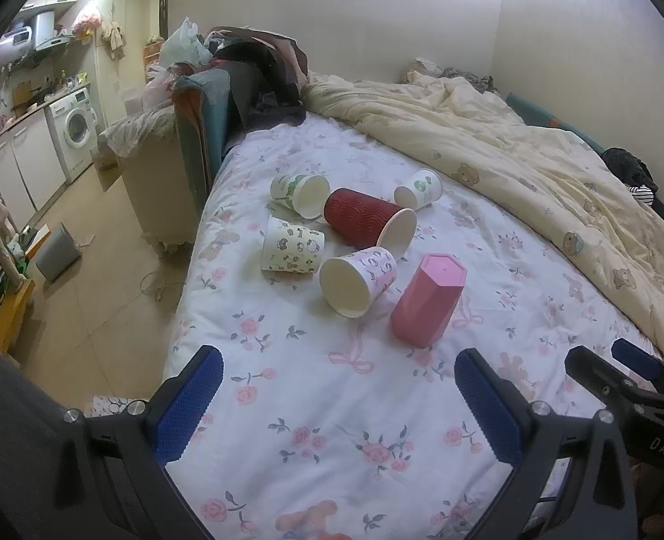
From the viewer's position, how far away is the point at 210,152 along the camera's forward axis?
0.489 metres

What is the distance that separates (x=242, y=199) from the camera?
43.5 centimetres

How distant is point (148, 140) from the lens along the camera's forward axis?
0.580 m

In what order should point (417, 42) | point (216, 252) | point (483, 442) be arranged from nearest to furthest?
point (483, 442) → point (216, 252) → point (417, 42)

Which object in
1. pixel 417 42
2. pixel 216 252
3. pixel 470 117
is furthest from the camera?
pixel 417 42

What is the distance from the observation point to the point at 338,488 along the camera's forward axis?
178mm

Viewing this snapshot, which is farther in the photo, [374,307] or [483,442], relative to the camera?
[374,307]

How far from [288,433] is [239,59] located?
3.992 ft

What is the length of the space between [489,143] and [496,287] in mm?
619

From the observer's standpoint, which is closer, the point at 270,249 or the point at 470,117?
the point at 270,249

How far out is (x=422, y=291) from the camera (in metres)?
0.255

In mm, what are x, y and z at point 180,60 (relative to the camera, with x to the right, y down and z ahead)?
(-603, -820, 714)

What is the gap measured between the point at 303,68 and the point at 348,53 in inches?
16.00

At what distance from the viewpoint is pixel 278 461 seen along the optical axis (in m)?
0.185

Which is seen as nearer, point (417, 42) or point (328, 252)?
point (328, 252)

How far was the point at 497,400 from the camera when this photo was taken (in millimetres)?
69

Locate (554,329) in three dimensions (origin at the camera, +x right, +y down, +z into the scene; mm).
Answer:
(338, 91, 309)

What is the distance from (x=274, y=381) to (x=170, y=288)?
84.0cm

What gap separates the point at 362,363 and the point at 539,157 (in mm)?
878

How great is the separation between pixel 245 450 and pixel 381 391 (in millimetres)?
141

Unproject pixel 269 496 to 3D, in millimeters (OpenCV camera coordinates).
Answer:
(-52, 182, 161)

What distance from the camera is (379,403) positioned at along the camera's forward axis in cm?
24.0

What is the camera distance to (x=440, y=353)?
287mm
